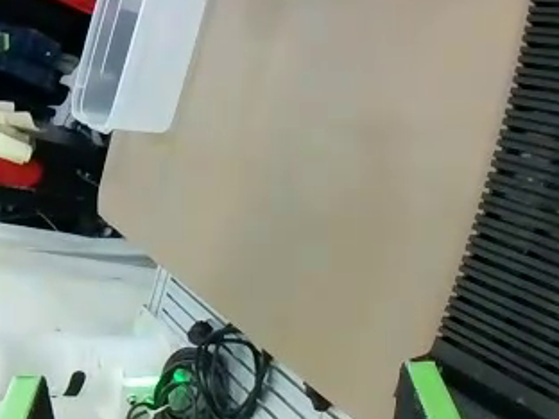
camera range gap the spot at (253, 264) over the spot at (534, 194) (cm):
28
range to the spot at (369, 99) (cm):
60
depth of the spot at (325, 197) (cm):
63
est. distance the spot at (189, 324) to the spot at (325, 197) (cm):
52
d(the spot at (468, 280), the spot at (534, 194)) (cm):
8
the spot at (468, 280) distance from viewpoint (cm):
45
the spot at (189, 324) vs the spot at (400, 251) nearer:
spot at (400, 251)
